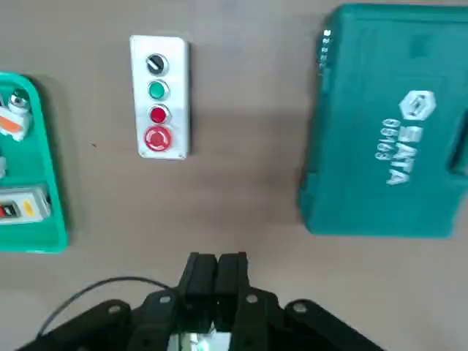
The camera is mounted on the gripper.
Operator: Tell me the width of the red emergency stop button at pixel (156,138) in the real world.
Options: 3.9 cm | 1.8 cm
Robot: 3.9 cm
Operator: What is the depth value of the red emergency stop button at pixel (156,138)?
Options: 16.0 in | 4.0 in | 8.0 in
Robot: 16.0 in
